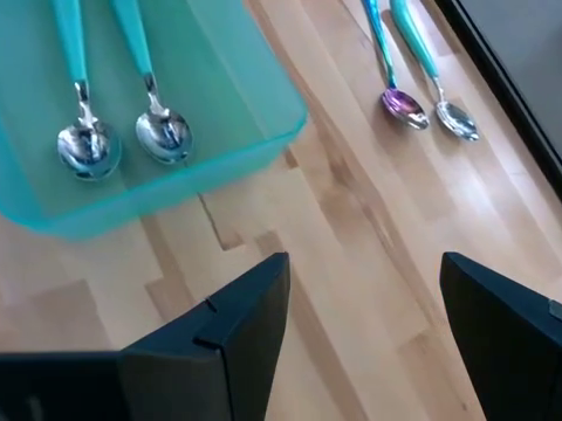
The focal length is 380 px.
Vertical direction in the photo, the pale teal handle at pixel [415, 35] to the teal-handled utensil at pixel [456, 121]: down.
The translation of the teal-handled utensil at pixel [456, 121] that puts it where the iridescent spoon at pixel [399, 103] is, in camera coordinates, is 0.062 m left, 0.012 m up and 0.021 m back.
